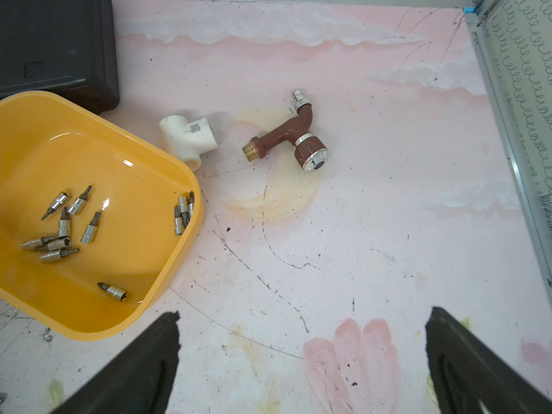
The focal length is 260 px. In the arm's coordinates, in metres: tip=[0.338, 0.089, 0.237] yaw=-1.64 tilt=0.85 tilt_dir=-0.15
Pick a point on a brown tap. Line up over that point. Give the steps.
Brown tap: at (284, 135)
Where the gripper would land: (284, 298)
Offset right in the image ≈ -0.005 m
Offset up in the image ≈ 0.179 m
Image right, in the arm's axes = (cos(yaw), sin(yaw)) = (cos(-1.64), sin(-1.64)) = (-0.069, -0.998)
Image up, in the arm's axes = (-sin(yaw), cos(yaw)) = (0.998, -0.069)
Move = offset right · image right + offset up · image up = -0.005 · (-0.069, -0.998) + 0.179 · (0.998, -0.069) = (0.179, -0.007) m
Target = tip + move = (0.338, 0.089) + (0.179, -0.007) = (0.517, 0.082) m
Length of the move = √(0.179² + (-0.007)²) = 0.179 m
Lined up already (within 0.02 m)? 0.179 ≥ 0.02, so no
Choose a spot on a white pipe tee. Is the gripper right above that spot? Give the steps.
White pipe tee: at (188, 136)
Where the gripper would land: (284, 298)
Offset right in the image ≈ -0.118 m
Offset up in the image ≈ 0.162 m
Image right, in the arm's axes = (cos(yaw), sin(yaw)) = (cos(-1.64), sin(-1.64)) = (-0.069, -0.998)
Image up, in the arm's axes = (-sin(yaw), cos(yaw)) = (0.998, -0.069)
Move = offset right · image right + offset up · image up = -0.118 · (-0.069, -0.998) + 0.162 · (0.998, -0.069) = (0.170, 0.107) m
Target = tip + move = (0.338, 0.089) + (0.170, 0.107) = (0.508, 0.196) m
Length of the move = √(0.170² + 0.107²) = 0.201 m
Lined up (within 0.02 m)? 0.201 ≥ 0.02, so no
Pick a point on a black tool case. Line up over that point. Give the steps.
Black tool case: at (17, 41)
Where the gripper would land: (284, 298)
Offset right in the image ≈ -0.309 m
Offset up in the image ≈ 0.247 m
Image right, in the arm's axes = (cos(yaw), sin(yaw)) = (cos(-1.64), sin(-1.64)) = (-0.069, -0.998)
Image up, in the arm's axes = (-sin(yaw), cos(yaw)) = (0.998, -0.069)
Move = offset right · image right + offset up · image up = -0.309 · (-0.069, -0.998) + 0.247 · (0.998, -0.069) = (0.268, 0.291) m
Target = tip + move = (0.338, 0.089) + (0.268, 0.291) = (0.606, 0.380) m
Length of the move = √(0.268² + 0.291²) = 0.396 m
Lined up already (within 0.02 m)? 0.396 ≥ 0.02, so no
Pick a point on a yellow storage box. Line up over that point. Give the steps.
Yellow storage box: at (49, 155)
Where the gripper would land: (284, 298)
Offset right in the image ≈ -0.289 m
Offset up in the image ≈ 0.146 m
Image right, in the arm's axes = (cos(yaw), sin(yaw)) = (cos(-1.64), sin(-1.64)) = (-0.069, -0.998)
Image up, in the arm's axes = (-sin(yaw), cos(yaw)) = (0.998, -0.069)
Move = offset right · image right + offset up · image up = -0.289 · (-0.069, -0.998) + 0.146 · (0.998, -0.069) = (0.166, 0.278) m
Target = tip + move = (0.338, 0.089) + (0.166, 0.278) = (0.504, 0.367) m
Length of the move = √(0.166² + 0.278²) = 0.324 m
Lined up already (within 0.02 m)? 0.324 ≥ 0.02, so no
